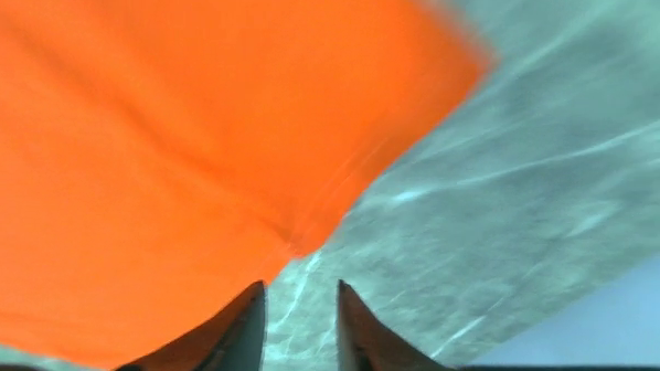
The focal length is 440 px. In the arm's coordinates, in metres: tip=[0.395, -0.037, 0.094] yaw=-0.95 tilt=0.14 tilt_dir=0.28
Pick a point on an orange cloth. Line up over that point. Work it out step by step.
Orange cloth: at (168, 136)
Spot straight below the gripper: (297, 167)
Offset right in the image ≈ -0.057 m
Offset up in the image ≈ 0.019 m
Image right, in the arm's axes = (cos(yaw), sin(yaw)) = (cos(-0.95), sin(-0.95)) = (0.582, -0.813)
Image up, in the arm's axes = (-sin(yaw), cos(yaw)) = (0.813, 0.582)
Move = offset right * image right + offset up * image up = -0.057 * (0.582, -0.813) + 0.019 * (0.813, 0.582) = (-0.018, 0.057) m
Goal = tip + move = (0.395, -0.037) + (-0.018, 0.057) = (0.377, 0.020) m
Length of the move = sqrt((-0.018)^2 + 0.057^2) = 0.060 m
Already lined up (within 0.02 m)? 0.060 >= 0.02, so no
